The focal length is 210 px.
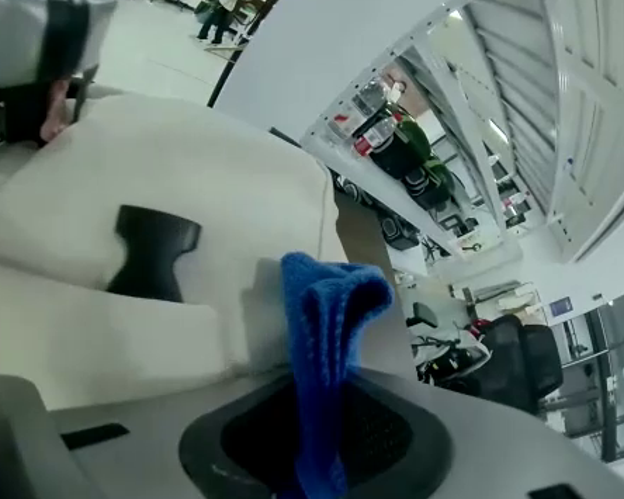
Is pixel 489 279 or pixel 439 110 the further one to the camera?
pixel 489 279

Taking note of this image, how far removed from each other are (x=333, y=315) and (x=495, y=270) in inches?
214.15

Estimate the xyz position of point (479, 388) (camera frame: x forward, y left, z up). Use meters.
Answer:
(0.683, -0.763, -0.628)

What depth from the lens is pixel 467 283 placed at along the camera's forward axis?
4189 mm

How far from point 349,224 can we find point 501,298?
496.6cm

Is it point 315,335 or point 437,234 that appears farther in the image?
point 437,234

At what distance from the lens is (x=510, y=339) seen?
714 mm

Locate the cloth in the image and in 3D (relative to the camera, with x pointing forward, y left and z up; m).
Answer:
[322, 350], at (0.082, -0.004, -0.042)

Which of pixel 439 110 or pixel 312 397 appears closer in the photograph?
pixel 312 397

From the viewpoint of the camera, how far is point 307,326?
86mm

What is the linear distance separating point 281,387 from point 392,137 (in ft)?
3.176

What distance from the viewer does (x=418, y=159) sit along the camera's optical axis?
3.019 ft

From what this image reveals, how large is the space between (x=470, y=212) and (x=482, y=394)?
3.753ft

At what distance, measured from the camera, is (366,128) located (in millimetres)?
680

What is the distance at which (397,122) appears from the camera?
0.634 meters

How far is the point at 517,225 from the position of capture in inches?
50.98

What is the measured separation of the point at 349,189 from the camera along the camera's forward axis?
132.3 cm

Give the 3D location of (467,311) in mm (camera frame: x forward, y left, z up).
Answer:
(4004, -3531, -1377)
